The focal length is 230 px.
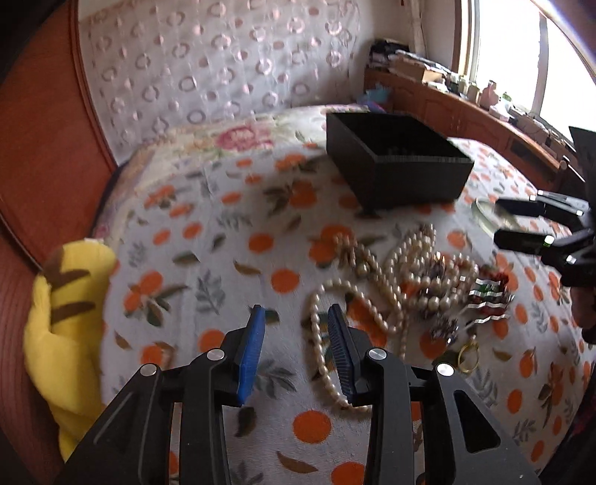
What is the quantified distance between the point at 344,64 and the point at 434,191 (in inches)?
84.05

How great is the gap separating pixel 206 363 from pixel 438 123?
1.78 meters

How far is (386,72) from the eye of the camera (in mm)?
1398

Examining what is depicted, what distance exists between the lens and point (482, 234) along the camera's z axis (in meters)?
0.18

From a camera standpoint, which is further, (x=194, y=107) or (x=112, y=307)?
(x=194, y=107)

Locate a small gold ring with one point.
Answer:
(468, 358)

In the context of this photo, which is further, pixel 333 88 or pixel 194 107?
pixel 333 88

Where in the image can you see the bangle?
(484, 216)

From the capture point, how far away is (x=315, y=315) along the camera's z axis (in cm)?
14.5

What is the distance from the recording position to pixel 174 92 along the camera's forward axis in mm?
1314

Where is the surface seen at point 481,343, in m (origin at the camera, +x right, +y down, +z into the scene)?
(0.136, 0.066, 0.120)

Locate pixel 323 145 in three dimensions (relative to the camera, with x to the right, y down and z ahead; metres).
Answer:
(0.035, -0.150, 0.290)

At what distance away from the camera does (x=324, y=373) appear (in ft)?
0.40

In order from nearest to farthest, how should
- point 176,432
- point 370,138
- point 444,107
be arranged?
point 176,432, point 370,138, point 444,107

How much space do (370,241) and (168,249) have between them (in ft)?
0.58

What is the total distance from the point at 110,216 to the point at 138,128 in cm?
150.0

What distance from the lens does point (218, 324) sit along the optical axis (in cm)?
14.3

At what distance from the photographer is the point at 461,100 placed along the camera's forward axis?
94.8 cm

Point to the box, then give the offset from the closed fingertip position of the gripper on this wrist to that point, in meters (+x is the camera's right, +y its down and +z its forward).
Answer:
(395, 163), offset (0.079, -0.107, 0.032)

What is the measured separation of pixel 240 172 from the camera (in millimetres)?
255
